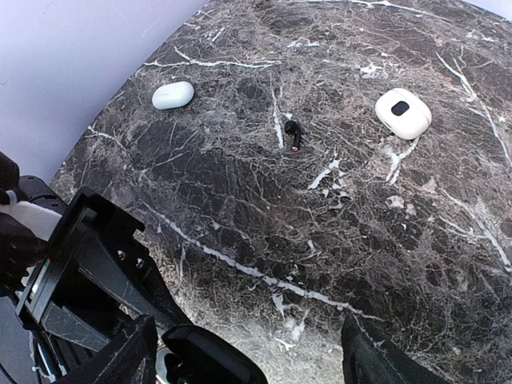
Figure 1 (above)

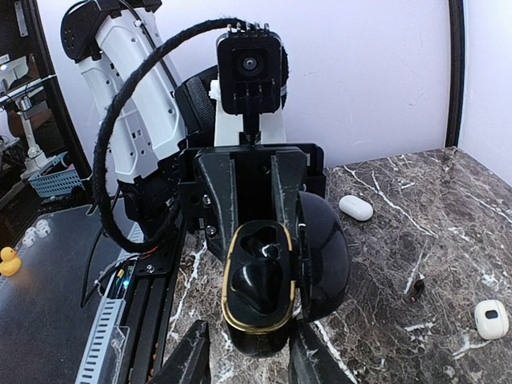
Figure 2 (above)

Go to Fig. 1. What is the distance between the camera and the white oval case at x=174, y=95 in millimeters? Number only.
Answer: 344
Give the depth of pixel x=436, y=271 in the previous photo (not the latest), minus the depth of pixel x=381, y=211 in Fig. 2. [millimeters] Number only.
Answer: -274
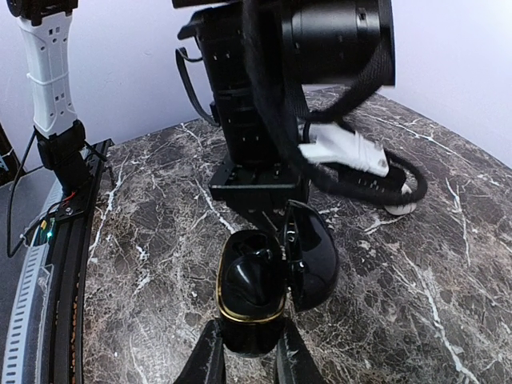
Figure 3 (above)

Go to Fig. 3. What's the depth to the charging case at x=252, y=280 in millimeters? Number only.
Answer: 79
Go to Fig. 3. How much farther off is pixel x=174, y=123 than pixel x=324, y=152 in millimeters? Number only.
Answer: 500
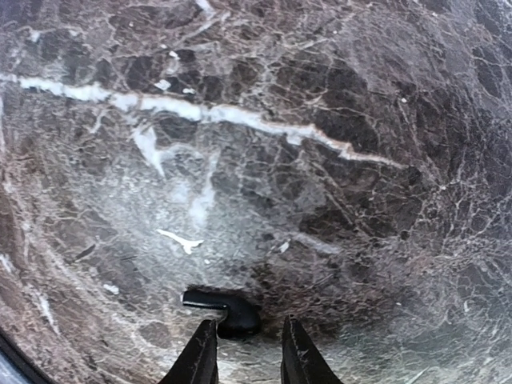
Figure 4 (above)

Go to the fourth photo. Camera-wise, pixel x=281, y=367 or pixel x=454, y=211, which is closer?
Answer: pixel x=454, y=211
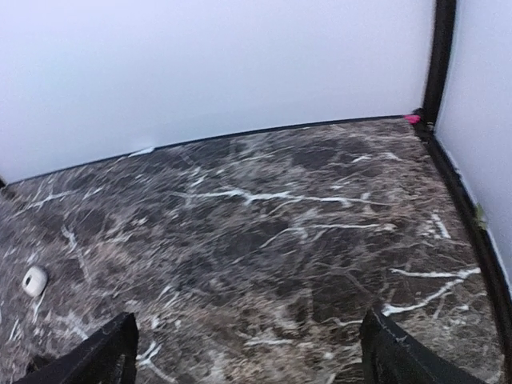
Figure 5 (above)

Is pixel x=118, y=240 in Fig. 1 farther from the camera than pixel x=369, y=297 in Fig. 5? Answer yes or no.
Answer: No
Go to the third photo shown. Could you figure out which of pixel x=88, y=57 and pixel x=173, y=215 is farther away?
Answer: pixel x=88, y=57
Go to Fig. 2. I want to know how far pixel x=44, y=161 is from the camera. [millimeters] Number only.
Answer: 989
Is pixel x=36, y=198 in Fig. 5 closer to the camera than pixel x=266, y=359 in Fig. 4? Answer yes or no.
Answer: No
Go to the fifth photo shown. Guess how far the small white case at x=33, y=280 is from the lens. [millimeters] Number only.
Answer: 335
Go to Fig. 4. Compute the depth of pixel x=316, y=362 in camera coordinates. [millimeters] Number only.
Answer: 63
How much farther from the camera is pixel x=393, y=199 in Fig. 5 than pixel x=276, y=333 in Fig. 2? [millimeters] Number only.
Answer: 254
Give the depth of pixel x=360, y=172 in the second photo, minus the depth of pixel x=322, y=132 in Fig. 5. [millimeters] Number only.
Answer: 133
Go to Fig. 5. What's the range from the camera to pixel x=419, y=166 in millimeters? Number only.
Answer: 352
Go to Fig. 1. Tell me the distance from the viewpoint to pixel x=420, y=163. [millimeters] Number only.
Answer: 214
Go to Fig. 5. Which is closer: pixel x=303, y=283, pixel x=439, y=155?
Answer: pixel x=303, y=283
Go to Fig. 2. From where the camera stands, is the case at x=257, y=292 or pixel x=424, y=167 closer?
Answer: case at x=257, y=292
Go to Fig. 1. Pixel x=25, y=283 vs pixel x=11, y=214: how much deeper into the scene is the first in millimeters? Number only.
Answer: 27
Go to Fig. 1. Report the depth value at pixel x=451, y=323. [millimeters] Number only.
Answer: 156
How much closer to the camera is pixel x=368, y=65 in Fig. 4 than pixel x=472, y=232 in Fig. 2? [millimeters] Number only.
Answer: 275
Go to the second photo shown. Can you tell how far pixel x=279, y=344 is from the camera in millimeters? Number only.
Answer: 78
